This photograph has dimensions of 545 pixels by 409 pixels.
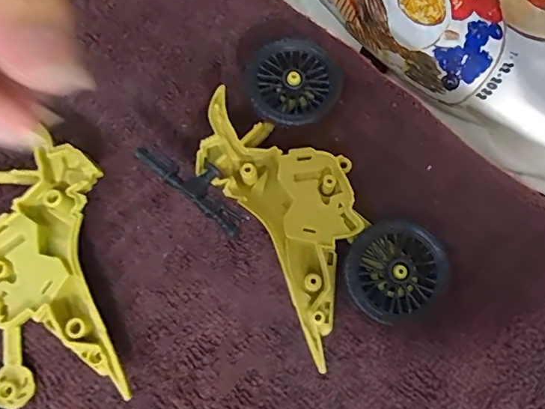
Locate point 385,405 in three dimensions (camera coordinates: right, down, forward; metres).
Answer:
(0.040, 0.071, 0.154)

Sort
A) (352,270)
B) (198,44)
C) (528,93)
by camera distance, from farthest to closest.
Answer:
1. (528,93)
2. (198,44)
3. (352,270)

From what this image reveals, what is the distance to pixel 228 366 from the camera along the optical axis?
0.166 meters

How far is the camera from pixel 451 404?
5.92 inches

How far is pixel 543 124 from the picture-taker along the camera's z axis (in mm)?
236

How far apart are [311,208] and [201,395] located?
0.077 m

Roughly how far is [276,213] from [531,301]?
102mm

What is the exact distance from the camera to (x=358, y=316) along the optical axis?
16.4 cm

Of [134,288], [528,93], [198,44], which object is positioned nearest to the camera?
[134,288]

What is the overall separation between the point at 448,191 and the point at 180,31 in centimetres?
13.4

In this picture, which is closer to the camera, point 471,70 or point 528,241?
point 528,241

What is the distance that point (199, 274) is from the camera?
0.176 meters

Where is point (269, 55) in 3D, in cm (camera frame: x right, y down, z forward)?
(0.0, -6.0, 18.3)

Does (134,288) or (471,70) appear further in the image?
(471,70)

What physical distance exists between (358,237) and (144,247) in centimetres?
8.3

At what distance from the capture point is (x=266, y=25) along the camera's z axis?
19.9cm

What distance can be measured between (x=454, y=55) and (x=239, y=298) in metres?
0.189

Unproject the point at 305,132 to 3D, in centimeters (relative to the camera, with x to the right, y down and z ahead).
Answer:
(1.4, -2.9, 18.3)

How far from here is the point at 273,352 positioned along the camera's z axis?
0.166 metres

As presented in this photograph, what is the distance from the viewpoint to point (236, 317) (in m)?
0.171

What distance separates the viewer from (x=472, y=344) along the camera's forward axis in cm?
15.5

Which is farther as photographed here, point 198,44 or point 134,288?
point 198,44

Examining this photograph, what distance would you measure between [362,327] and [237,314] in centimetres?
4.7
